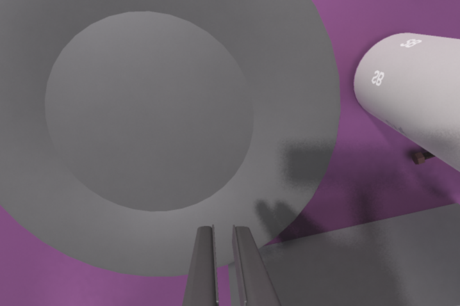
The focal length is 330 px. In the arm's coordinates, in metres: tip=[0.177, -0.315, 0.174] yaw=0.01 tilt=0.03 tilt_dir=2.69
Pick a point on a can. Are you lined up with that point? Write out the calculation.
Can: at (424, 93)
Spot straight below the gripper: (216, 140)
Gap right in the picture ≈ 0.087 m
Gap up in the picture ≈ 0.051 m
Picture right, in the arm's axes = (cos(yaw), sin(yaw)) = (cos(0.01), sin(0.01)) = (1.000, 0.010)
Picture up, in the arm's axes = (-sin(yaw), cos(yaw)) = (-0.010, 1.000)
Move = gap right · picture right + gap up · picture up = 0.087 · (1.000, 0.010) + 0.051 · (-0.010, 1.000) = (0.086, 0.052) m
Target = tip + move = (0.177, -0.315) + (0.086, 0.052) = (0.263, -0.263) m
Length of the move = √(0.086² + 0.052²) = 0.100 m
Lined up (within 0.02 m)? 0.100 ≥ 0.02, so no
